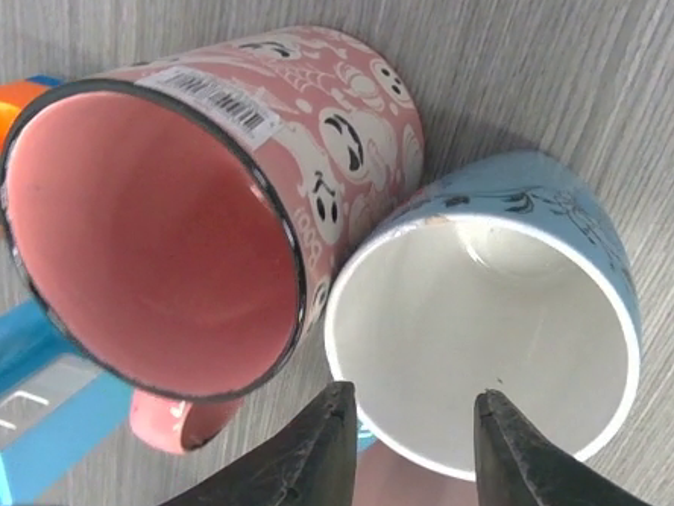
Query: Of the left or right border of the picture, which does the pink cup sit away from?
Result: Right.
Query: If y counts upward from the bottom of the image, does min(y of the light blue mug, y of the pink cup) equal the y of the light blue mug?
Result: Yes.
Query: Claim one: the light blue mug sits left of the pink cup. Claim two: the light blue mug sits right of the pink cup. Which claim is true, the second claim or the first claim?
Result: The second claim.
